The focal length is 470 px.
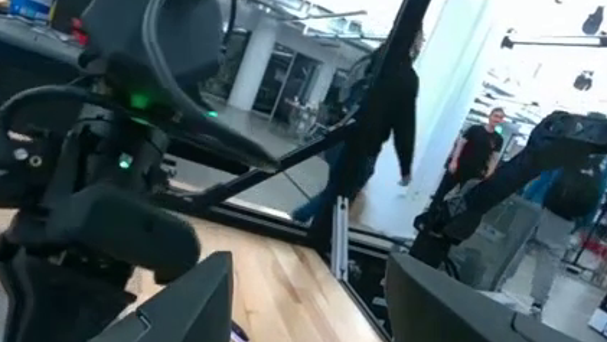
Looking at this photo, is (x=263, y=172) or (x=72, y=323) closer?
(x=72, y=323)

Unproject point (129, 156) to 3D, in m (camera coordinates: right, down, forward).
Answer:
(-0.091, -0.008, 0.239)

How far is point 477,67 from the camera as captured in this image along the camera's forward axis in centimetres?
316.9

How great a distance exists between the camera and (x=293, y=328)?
1.779 ft

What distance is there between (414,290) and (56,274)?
176 millimetres

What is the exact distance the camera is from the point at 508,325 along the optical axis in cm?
7.2

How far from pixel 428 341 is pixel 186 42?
180 millimetres

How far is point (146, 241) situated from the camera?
0.186 m

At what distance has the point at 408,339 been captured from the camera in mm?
92

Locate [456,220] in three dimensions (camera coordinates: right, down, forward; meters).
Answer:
(0.297, 0.097, 0.934)

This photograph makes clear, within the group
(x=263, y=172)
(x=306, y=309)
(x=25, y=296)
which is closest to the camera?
(x=25, y=296)

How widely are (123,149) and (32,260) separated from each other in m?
0.070

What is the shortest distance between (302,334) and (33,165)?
392mm

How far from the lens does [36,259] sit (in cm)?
20.0

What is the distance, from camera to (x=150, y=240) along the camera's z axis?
0.614ft

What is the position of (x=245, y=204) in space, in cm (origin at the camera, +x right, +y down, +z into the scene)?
(-10.8, 6.2, 86.4)

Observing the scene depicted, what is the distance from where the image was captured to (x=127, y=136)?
0.242 meters

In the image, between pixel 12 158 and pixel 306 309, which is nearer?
pixel 12 158

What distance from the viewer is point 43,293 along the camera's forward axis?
0.652 ft

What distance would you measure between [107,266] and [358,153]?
66.4cm

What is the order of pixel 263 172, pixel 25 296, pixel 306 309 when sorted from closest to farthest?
pixel 25 296 < pixel 306 309 < pixel 263 172

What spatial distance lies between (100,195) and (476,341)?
0.154 meters

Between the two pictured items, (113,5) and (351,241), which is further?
(351,241)
